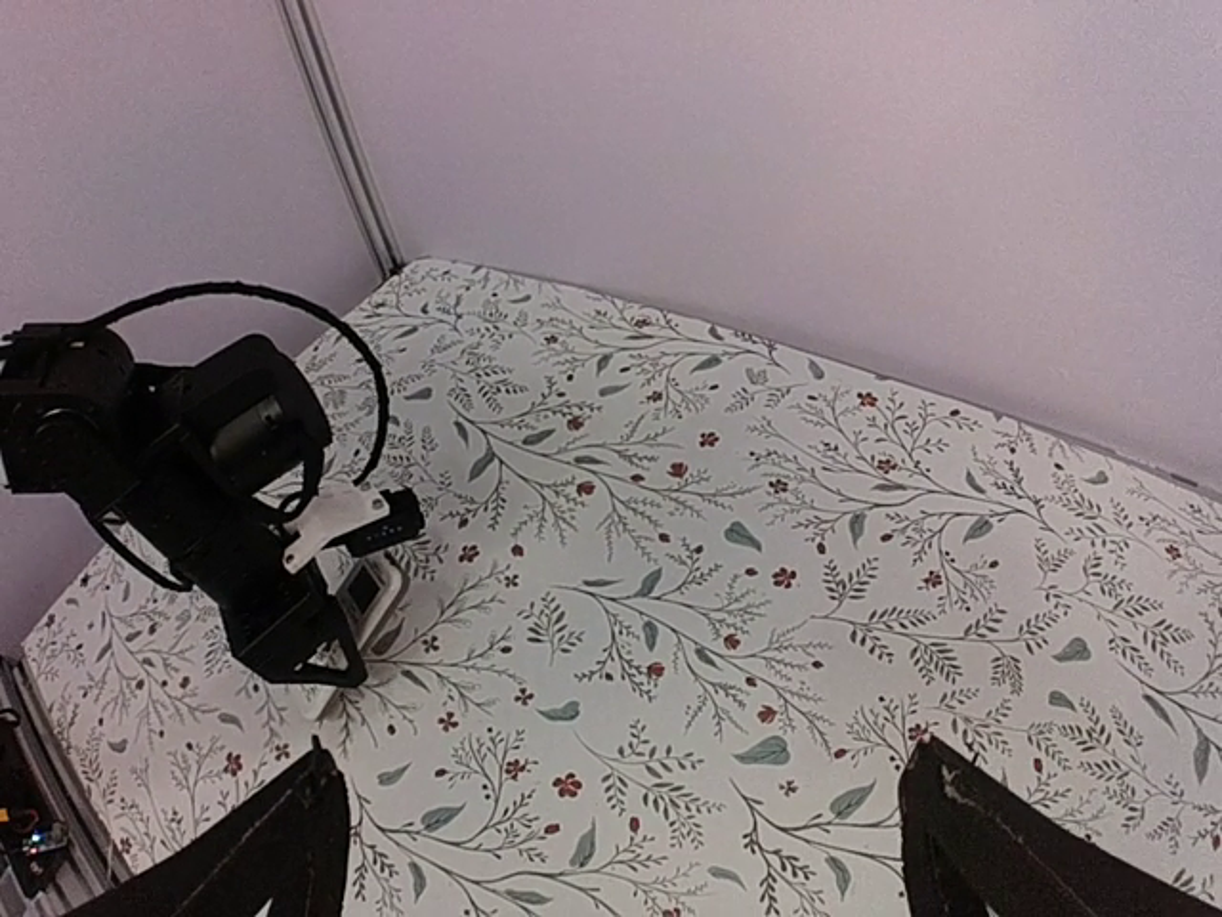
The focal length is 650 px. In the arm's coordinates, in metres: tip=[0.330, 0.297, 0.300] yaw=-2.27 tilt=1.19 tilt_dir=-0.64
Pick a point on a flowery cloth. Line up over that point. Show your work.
Flowery cloth: pixel (722, 564)
Where the gripper would land: (701, 898)
Offset right in the image ≈ 0.031 m
Offset up in the image ≈ 0.226 m
Image right, in the arm's axes = (cos(yaw), sin(yaw)) = (cos(-2.27), sin(-2.27)) = (-0.644, -0.765)
Image up, in the arm's axes = (-sin(yaw), cos(yaw)) = (0.765, -0.644)
Move = offset right * image right + offset up * image up = 0.031 * (-0.644, -0.765) + 0.226 * (0.765, -0.644) = (0.153, -0.169) m
Target = tip + move = (0.330, 0.297) + (0.153, -0.169) = (0.483, 0.128) m
Length of the move = sqrt(0.153^2 + (-0.169)^2) = 0.228 m
Lined up before moving (within 0.02 m)? 0.228 >= 0.02, so no
